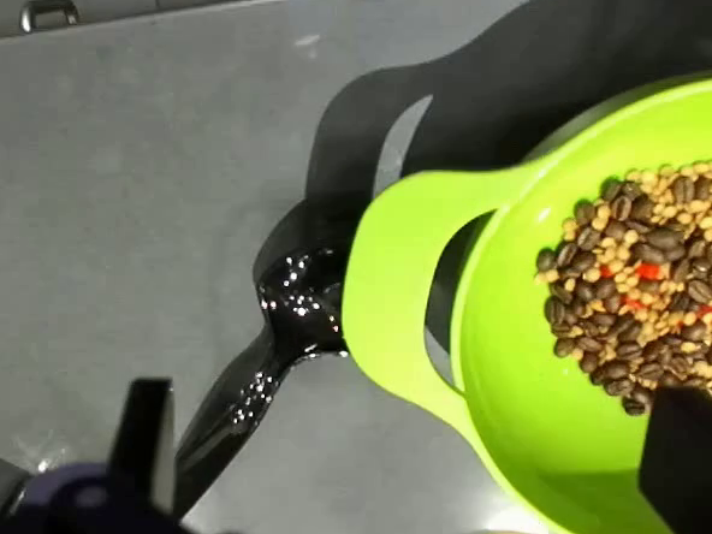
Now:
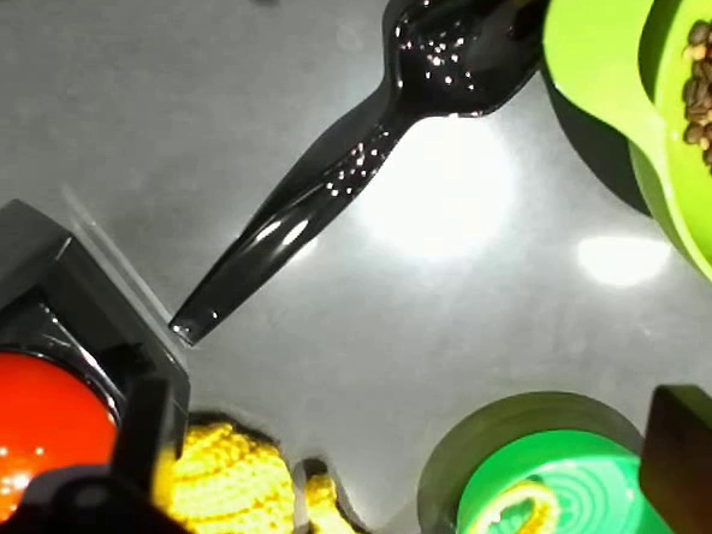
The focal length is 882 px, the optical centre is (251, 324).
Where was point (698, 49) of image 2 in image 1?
[549, 274]
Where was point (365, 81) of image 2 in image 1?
[248, 327]
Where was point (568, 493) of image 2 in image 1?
out of view
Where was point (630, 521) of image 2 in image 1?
out of view
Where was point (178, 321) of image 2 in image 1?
out of view
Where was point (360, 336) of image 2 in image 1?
out of view
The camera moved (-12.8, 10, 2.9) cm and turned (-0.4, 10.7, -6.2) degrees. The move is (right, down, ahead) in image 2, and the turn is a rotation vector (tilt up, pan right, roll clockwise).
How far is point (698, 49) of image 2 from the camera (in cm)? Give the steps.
In image 1: (549, 274)
Lens distortion: small
Corrected for the turn = (549, 274) rotated by (0.4, -10.7, 6.2) degrees = (379, 293)
Shift in x = 379 - 698 = -319 px
Pixels from centre = 379 - 251 = 128 px
Depth = (focal length * move right - pixels from centre * move ahead) / shift = (882 * (-12.8) - 128 * 2.9) / (-319) = (-11289.6 - 371.2) / (-319) = -11660.8 / (-319) = 36.6 cm
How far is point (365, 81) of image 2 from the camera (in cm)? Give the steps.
In image 1: (248, 327)
Lens distortion: small
Corrected for the turn = (248, 327) rotated by (0.4, -10.7, 6.2) degrees = (82, 311)
Shift in x = 82 - 365 = -283 px
Pixels from centre = 82 - 251 = -169 px
Depth = (focal length * move right - pixels from centre * move ahead) / shift = (882 * (-12.8) - (-169) * 2.9) / (-283) = (-11289.6 - (-490.1)) / (-283) = -10799.5 / (-283) = 38.2 cm
